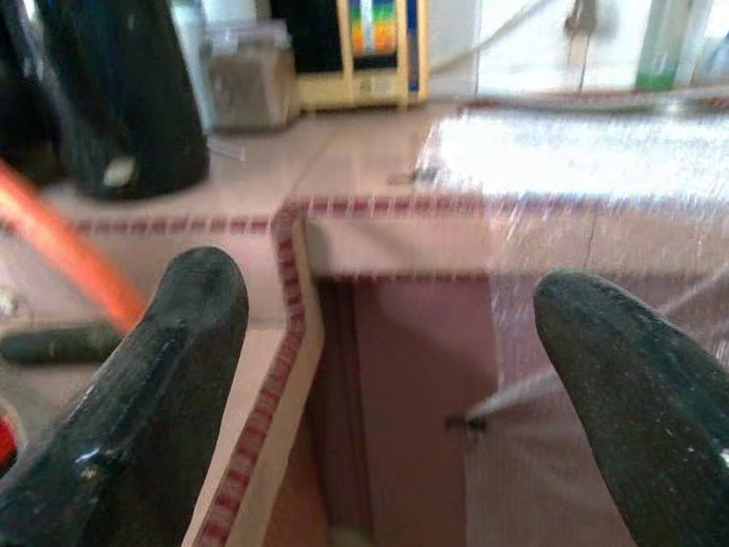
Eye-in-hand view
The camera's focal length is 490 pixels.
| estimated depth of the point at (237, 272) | 0.101 m |
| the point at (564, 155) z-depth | 0.472 m |
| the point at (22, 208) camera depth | 0.234 m |
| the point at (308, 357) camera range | 0.499 m |
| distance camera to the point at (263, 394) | 0.406 m |
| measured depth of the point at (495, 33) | 0.870 m |
